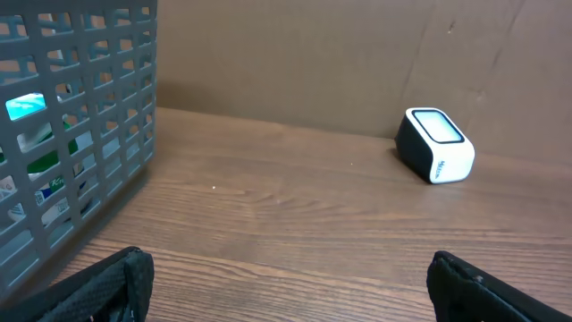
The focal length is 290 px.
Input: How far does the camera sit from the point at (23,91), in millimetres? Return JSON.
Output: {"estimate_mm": 179}
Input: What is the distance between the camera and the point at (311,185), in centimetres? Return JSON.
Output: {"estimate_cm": 43.1}
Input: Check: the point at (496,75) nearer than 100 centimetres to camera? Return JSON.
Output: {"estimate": true}
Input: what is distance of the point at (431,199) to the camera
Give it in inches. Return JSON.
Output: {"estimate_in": 17.1}
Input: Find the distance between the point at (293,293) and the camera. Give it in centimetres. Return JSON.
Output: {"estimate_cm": 27.4}
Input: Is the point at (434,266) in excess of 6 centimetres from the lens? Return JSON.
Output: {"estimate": true}
